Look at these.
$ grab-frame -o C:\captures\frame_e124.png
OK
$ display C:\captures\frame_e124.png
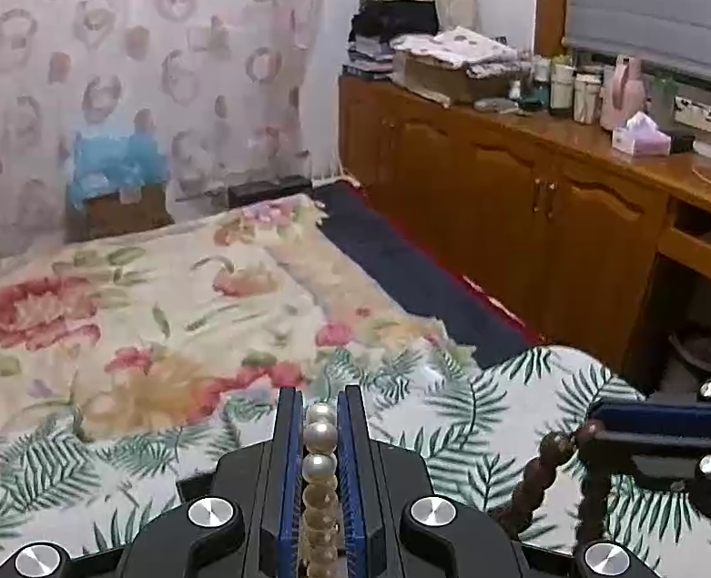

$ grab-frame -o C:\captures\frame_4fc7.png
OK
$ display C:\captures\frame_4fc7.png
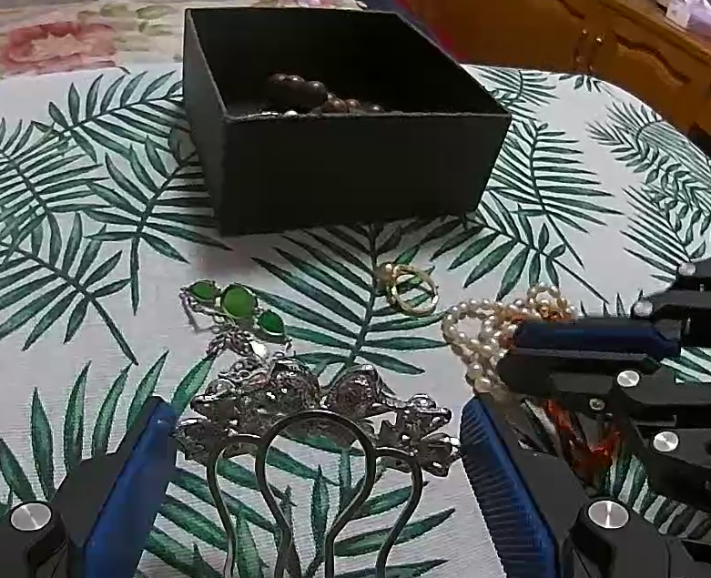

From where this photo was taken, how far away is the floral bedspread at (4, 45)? 91.5cm
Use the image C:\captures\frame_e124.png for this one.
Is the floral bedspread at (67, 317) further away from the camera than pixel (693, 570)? Yes
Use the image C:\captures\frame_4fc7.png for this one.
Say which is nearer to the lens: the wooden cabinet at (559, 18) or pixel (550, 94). Pixel (550, 94)
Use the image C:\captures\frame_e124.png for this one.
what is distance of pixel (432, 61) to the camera 172.9cm
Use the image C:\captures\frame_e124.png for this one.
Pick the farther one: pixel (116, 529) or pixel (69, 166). Pixel (69, 166)
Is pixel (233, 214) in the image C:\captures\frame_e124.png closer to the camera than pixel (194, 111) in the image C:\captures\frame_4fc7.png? No
